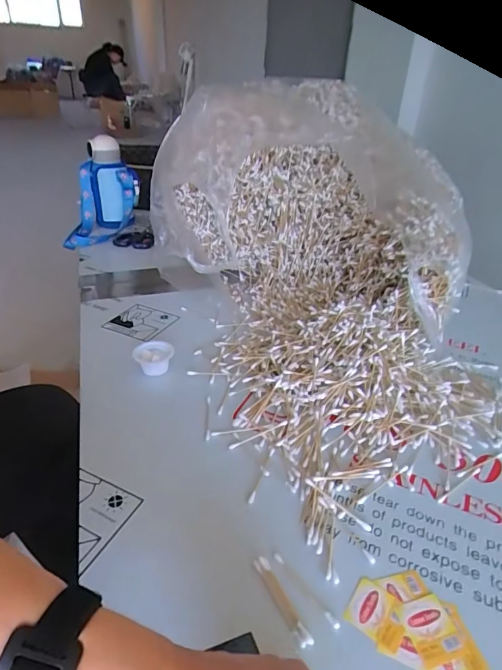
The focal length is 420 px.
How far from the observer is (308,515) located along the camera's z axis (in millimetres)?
402

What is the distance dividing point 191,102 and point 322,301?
0.43 meters

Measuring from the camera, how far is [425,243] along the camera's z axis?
60.0 cm

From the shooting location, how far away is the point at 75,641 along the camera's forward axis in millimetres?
208

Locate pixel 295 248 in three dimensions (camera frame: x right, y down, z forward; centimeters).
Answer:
(8.8, -17.0, 82.1)

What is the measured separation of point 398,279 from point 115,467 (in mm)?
500

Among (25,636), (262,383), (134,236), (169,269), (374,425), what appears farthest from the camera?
(134,236)

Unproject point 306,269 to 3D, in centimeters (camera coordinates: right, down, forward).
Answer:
(10.6, -12.6, 80.1)

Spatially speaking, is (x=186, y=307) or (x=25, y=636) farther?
(x=186, y=307)

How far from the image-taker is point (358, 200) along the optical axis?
79.2 cm

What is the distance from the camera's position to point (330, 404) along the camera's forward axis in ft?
1.67

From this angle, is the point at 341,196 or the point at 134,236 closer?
the point at 341,196

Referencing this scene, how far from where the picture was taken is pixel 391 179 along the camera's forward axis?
2.512 feet

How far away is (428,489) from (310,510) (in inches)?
5.05

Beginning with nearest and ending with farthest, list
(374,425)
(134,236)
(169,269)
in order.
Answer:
(374,425), (169,269), (134,236)

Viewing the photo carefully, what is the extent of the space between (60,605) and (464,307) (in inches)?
30.84

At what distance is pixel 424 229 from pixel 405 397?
0.24m

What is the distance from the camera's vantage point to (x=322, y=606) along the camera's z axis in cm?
33.4

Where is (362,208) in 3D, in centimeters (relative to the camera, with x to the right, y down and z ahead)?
(20.7, -23.5, 77.8)

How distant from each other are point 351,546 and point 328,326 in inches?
11.77

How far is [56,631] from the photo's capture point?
0.683ft

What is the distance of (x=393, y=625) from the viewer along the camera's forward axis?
32.6 centimetres

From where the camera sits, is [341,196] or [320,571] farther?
[341,196]
